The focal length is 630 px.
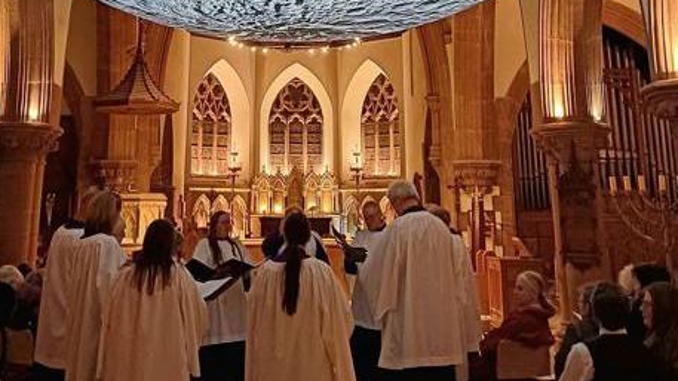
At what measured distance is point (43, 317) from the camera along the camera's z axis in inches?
141

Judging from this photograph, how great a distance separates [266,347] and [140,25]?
7930mm

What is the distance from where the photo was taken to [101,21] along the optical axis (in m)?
11.5

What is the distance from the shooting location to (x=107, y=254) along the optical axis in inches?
130

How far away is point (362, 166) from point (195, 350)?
15.2 meters

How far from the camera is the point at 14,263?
7696 mm

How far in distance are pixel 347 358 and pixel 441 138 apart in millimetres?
10306

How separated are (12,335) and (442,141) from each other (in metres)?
9.44

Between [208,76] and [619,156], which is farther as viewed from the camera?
[208,76]

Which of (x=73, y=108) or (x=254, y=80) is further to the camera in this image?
(x=254, y=80)

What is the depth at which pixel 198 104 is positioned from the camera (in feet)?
57.1

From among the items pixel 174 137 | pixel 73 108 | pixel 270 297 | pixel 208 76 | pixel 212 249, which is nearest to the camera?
pixel 270 297

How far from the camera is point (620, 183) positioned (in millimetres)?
11848

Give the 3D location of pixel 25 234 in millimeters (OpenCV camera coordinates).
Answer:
(-3964, 564, 7817)

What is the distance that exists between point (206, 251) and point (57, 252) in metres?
1.70

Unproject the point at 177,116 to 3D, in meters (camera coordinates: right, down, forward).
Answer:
(-3.92, -1.80, 15.08)

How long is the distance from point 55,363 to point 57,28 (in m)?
6.31

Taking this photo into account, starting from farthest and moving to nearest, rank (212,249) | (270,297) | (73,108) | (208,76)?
1. (208,76)
2. (73,108)
3. (212,249)
4. (270,297)

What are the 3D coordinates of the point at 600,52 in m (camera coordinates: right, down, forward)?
(3.30, -1.75, 8.13)

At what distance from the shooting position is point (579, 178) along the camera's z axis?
7541mm

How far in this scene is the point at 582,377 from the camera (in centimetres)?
276

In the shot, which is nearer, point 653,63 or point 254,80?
point 653,63

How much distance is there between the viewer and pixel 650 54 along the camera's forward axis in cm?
583
